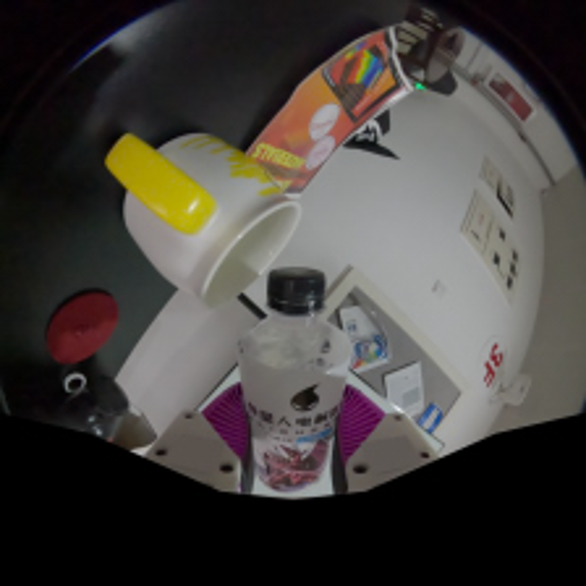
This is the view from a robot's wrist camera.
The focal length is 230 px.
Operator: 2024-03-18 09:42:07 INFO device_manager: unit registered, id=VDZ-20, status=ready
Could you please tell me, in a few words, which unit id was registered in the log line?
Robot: VDZ-20
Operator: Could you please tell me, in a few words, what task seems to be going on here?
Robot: Gripping or moving an object
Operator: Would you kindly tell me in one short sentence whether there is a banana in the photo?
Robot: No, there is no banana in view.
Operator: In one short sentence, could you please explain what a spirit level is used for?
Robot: A spirit level is used to check whether a surface is perfectly horizontal or vertical.
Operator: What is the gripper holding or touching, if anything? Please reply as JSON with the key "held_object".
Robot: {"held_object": "bottle"}
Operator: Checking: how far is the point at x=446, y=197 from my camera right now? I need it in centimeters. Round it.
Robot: 112 cm.
